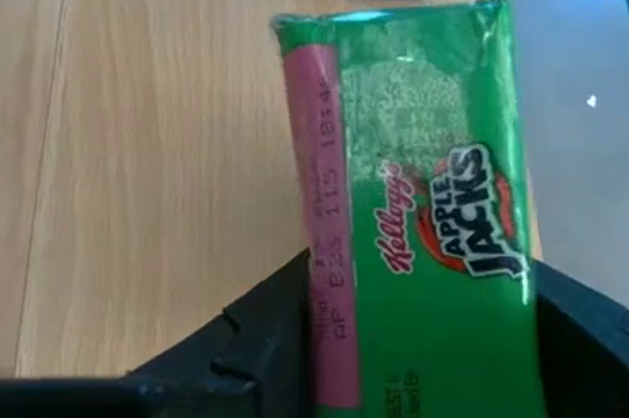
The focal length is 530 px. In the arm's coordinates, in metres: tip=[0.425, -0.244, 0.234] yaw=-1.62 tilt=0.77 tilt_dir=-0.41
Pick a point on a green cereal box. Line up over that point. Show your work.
Green cereal box: at (417, 214)
Spot straight below the gripper: (415, 264)
Offset right in the image ≈ -0.013 m
Offset up in the image ≈ 0.001 m
Image right, in the arm's axes = (cos(yaw), sin(yaw)) = (cos(-1.62), sin(-1.62)) = (-0.049, -0.999)
Image up, in the arm's axes = (-sin(yaw), cos(yaw)) = (0.999, -0.049)
Move = offset right × image right + offset up × image up = -0.013 × (-0.049, -0.999) + 0.001 × (0.999, -0.049) = (0.002, 0.013) m
New position = tip + move = (0.425, -0.244) + (0.002, 0.013) = (0.427, -0.231) m
Distance to move = √(0.002² + 0.013²) = 0.013 m
Lined up before moving (within 0.02 m)? 0.013 < 0.02, so yes
